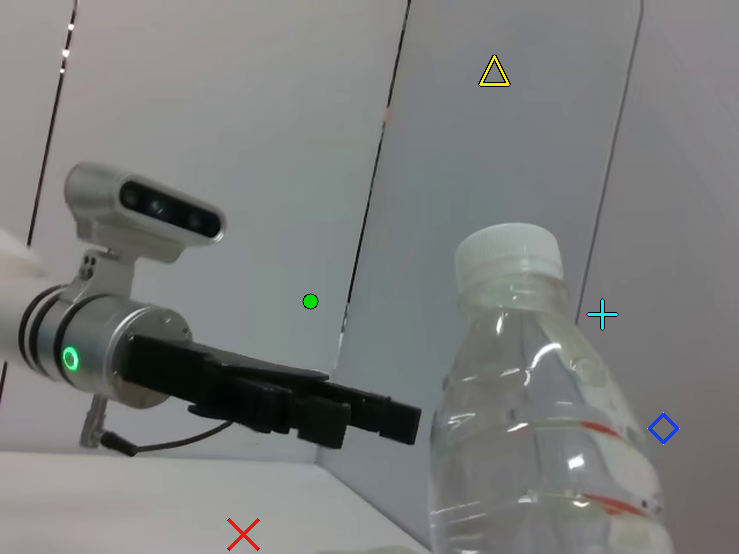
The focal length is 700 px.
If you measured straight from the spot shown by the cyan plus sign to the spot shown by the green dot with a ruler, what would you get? 45.1cm
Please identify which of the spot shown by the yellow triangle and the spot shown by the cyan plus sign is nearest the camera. The spot shown by the cyan plus sign
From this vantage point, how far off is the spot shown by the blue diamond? 53.4cm
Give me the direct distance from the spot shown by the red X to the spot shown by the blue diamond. 40.5cm
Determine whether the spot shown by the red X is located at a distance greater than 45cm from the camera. Yes
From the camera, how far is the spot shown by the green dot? 95.2cm
